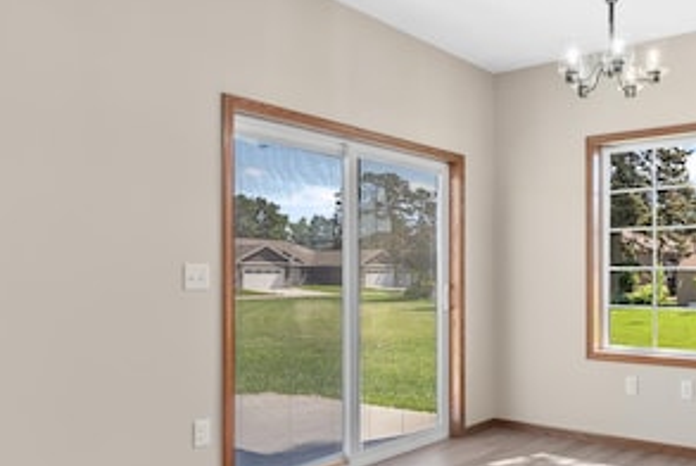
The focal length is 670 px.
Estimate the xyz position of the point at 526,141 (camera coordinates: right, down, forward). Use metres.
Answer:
(1.45, -0.74, 5.35)

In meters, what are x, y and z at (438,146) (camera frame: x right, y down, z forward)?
(0.70, -0.63, 5.09)

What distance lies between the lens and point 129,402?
3.37 m

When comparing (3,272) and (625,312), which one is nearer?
(3,272)

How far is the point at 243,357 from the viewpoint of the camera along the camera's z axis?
12.8 feet

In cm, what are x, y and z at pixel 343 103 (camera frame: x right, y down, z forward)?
(2, -79, 444)

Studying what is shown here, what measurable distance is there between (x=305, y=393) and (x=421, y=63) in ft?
8.10

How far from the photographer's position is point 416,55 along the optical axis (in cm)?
498

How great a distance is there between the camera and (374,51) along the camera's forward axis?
4.66m

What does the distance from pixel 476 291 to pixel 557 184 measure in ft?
3.47

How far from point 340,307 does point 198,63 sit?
1.62 meters

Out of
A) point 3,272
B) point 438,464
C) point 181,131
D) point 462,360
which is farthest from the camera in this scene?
point 462,360

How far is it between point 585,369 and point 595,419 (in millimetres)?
385

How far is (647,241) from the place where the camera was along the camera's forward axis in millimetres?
4656

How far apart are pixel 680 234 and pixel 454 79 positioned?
2073 millimetres

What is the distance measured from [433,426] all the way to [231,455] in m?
1.85

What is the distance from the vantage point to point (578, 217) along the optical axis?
4950 millimetres

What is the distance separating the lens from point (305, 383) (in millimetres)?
4206

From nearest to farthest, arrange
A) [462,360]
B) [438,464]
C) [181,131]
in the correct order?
[181,131]
[438,464]
[462,360]

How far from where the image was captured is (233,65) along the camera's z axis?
390cm

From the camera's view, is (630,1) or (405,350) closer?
(630,1)

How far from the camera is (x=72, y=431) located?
3190 mm
